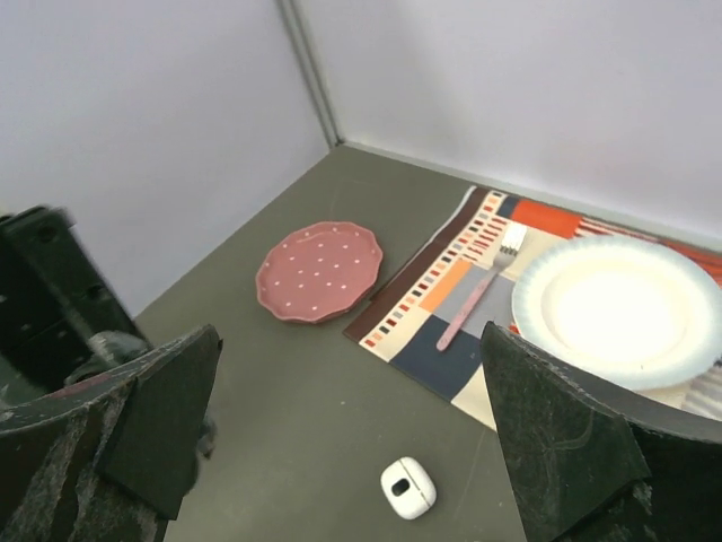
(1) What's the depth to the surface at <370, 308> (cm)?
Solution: 61.1 cm
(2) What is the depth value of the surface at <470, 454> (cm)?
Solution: 45.2 cm
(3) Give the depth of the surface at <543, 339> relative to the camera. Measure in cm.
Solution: 47.8 cm
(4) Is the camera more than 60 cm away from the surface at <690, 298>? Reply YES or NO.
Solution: NO
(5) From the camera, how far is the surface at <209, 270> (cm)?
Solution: 76.3 cm
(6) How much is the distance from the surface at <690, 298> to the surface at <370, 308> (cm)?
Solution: 36.9 cm
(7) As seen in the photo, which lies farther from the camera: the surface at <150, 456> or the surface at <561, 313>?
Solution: the surface at <561, 313>
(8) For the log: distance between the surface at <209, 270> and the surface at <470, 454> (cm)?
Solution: 52.3 cm
